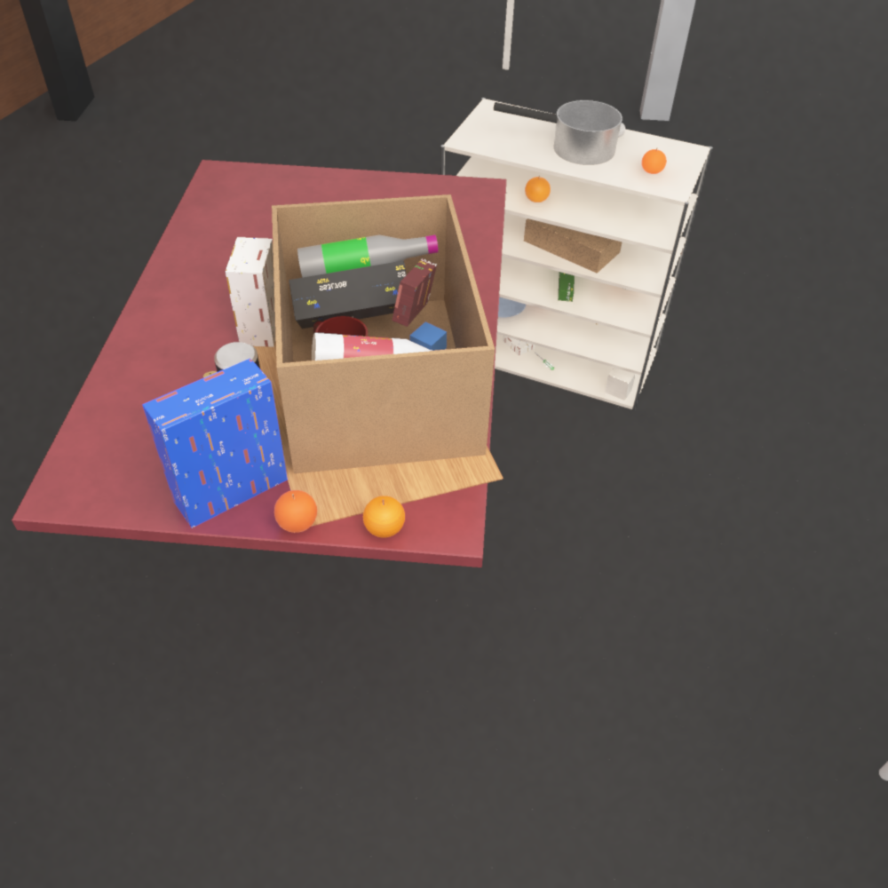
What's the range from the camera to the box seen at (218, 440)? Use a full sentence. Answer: The distance between the lens and the box seen at (218, 440) is 1.19m.
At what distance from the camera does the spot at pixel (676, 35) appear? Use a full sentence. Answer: The camera's distance to the spot at pixel (676, 35) comes out to 3.71m.
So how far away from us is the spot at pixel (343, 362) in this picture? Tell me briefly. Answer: The spot at pixel (343, 362) sits 1.19m from the camera.
